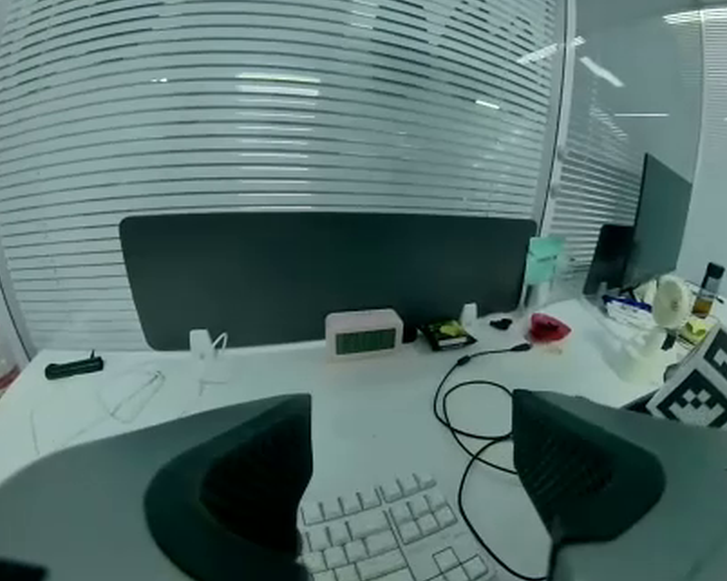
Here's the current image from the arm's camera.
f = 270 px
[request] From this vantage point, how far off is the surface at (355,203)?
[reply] 48.7 centimetres
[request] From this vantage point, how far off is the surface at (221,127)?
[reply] 38.5 centimetres
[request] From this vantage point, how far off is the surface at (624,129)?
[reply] 54.5 centimetres
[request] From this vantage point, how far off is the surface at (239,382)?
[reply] 46.1 centimetres
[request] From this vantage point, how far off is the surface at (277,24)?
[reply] 32.9 centimetres
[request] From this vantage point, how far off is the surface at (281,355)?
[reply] 52.4 centimetres
